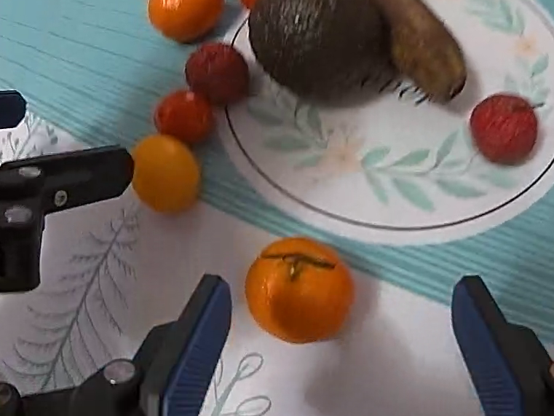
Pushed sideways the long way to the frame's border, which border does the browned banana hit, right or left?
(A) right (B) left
B
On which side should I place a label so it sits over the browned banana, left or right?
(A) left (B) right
B
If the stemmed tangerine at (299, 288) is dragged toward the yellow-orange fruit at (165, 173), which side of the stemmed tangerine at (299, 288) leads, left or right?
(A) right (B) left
B
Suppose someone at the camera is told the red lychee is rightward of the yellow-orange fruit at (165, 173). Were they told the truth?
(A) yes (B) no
A
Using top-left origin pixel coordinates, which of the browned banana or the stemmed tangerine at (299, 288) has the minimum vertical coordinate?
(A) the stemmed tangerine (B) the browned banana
B
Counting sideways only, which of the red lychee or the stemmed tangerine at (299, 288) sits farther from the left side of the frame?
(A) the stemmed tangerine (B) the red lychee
B
